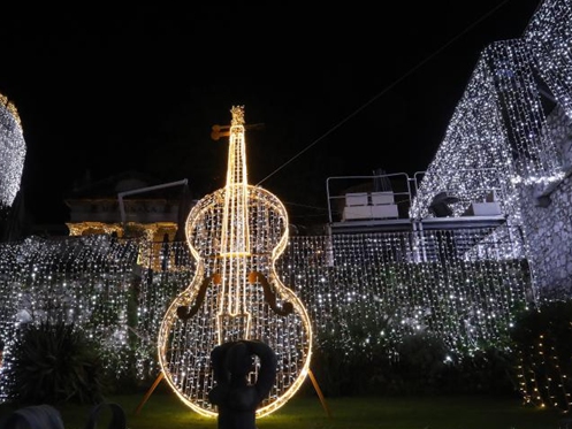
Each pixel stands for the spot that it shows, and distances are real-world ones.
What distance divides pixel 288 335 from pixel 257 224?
1649 millimetres

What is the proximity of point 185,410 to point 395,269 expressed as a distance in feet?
17.8

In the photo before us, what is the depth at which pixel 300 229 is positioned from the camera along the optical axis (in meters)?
14.7

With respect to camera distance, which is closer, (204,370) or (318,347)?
(204,370)

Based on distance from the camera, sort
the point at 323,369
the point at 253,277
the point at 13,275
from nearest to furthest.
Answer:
1. the point at 253,277
2. the point at 323,369
3. the point at 13,275

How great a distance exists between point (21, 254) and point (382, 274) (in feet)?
29.4

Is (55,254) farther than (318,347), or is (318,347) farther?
(55,254)

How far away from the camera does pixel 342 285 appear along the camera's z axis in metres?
9.73

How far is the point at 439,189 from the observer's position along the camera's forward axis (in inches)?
530

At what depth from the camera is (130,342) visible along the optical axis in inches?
357

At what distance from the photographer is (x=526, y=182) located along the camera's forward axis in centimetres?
1004

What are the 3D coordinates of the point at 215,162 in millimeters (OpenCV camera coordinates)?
(-3258, -2352, 19567)

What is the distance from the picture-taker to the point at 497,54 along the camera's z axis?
9410mm

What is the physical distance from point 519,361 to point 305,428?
14.4ft

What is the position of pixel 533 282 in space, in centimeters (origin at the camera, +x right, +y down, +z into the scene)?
(496, 140, 966)

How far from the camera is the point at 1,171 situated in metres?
19.4

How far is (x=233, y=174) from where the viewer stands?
5.36 meters

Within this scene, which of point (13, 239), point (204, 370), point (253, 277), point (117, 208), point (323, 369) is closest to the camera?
point (253, 277)

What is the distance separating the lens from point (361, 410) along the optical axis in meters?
6.51

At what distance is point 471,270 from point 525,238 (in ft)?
4.69

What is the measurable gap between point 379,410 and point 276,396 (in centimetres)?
255

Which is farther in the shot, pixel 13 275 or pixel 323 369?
pixel 13 275

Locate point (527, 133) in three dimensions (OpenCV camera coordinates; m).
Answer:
(4.68, -1.58, 9.40)
